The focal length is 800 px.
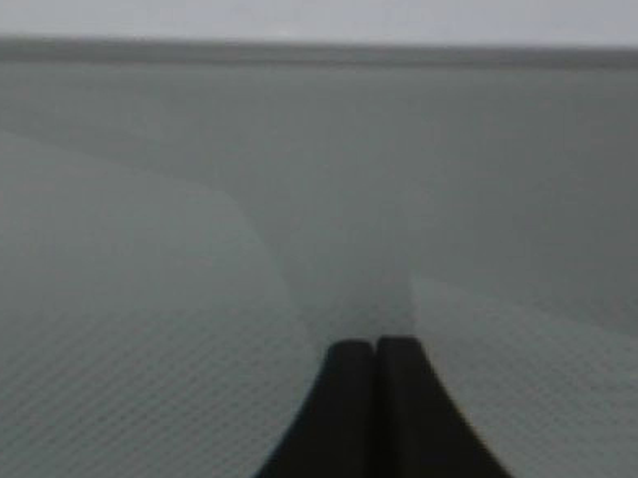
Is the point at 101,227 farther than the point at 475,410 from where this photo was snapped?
No

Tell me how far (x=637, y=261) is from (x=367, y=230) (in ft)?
0.136

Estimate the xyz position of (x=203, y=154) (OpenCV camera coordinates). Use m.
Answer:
(-0.015, -0.011, 0.107)

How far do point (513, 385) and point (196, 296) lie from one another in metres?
0.054

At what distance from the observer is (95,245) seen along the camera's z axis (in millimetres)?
113

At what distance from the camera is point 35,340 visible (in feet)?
0.400

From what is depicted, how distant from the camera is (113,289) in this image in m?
0.118

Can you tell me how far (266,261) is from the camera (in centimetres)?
11.7

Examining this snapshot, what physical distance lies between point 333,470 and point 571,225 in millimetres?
53

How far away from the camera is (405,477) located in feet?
0.275

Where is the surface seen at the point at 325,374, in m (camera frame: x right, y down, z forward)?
(0.001, 0.017, 0.106)

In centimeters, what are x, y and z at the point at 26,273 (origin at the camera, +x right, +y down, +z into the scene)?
(-4.0, 0.5, 11.5)

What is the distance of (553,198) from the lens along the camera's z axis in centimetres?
11.3

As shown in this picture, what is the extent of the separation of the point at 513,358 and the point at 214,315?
0.048 m

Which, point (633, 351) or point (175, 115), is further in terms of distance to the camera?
point (633, 351)

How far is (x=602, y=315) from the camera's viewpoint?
0.411 ft

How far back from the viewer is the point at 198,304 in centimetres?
12.0

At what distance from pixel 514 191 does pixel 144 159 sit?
51 mm

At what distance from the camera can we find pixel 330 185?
110 mm

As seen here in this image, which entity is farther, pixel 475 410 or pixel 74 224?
pixel 475 410
